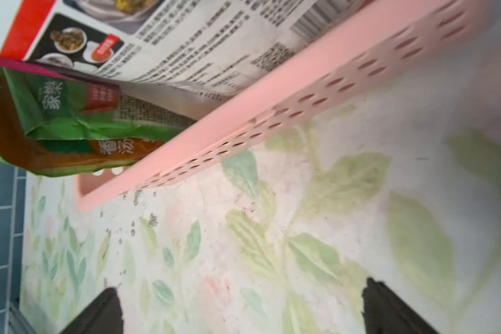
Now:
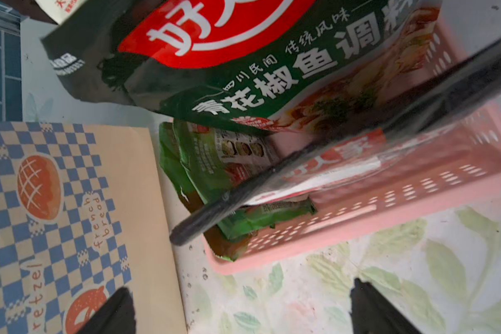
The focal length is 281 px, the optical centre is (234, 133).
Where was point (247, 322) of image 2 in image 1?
[164, 294]
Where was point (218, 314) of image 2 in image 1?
[140, 279]
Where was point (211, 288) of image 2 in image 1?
[137, 247]
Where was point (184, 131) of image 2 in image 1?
hidden
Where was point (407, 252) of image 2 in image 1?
[356, 213]
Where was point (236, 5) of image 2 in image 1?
out of view
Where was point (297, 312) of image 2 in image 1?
[211, 290]
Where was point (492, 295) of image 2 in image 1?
out of view
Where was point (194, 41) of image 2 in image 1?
out of view
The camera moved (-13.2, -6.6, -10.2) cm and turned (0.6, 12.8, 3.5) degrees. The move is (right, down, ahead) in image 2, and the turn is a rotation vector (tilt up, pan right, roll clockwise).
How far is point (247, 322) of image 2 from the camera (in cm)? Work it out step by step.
In image 1: (164, 294)
Lens distortion: small, but non-square pixels can throw off triangulation
Estimated depth ≈ 34.7 cm
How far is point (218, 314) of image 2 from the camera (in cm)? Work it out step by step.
In image 1: (140, 279)
Lens distortion: small, but non-square pixels can throw off triangulation
Estimated depth ≈ 36.7 cm
